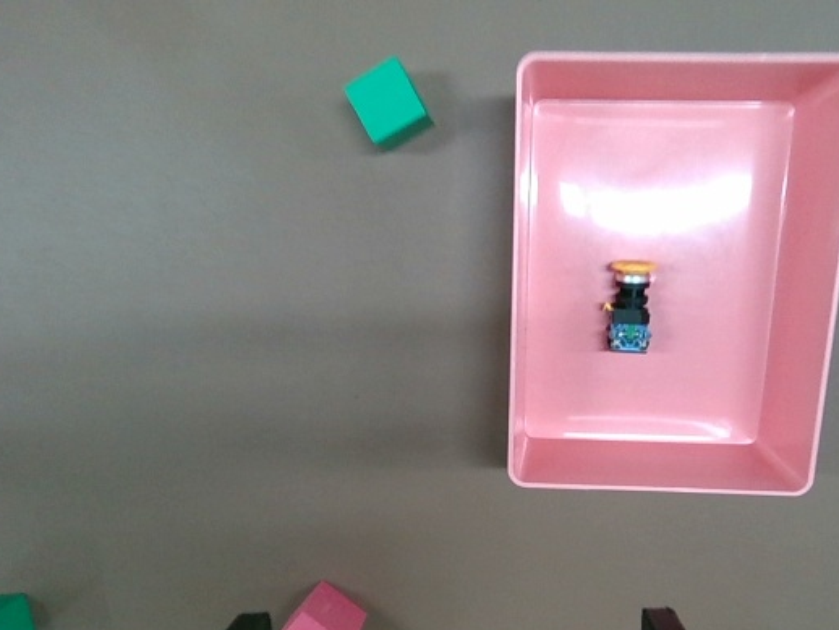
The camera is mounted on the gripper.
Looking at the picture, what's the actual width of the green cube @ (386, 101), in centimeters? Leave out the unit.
5.0
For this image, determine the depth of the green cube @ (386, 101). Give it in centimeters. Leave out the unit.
48.8
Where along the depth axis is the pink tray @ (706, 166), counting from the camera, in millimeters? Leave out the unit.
526
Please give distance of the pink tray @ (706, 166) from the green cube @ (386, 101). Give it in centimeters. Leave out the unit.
26.9
